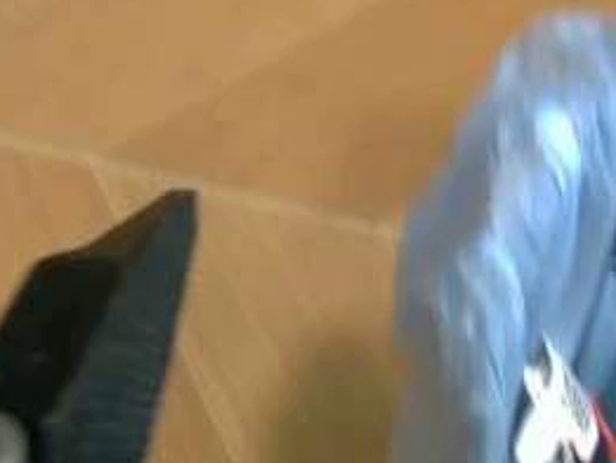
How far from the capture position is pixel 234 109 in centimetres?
51.5

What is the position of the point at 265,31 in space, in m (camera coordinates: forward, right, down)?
(0.547, -0.029, -0.107)

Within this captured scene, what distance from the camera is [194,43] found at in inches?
21.32

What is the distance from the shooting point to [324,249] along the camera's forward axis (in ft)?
1.521

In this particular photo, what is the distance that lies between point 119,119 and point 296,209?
129 mm

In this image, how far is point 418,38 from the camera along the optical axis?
1.788 feet

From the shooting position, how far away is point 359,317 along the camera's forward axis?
444 mm

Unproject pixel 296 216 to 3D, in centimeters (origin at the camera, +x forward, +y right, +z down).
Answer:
(47.4, -0.6, -0.7)

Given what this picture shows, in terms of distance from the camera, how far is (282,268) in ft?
1.503

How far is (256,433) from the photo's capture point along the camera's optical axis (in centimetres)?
41.3

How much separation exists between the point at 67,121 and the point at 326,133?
0.556 ft

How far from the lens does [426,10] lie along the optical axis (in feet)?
1.832

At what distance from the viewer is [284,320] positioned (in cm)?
44.3

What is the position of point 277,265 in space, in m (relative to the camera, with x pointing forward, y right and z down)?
(0.459, -0.017, 0.016)
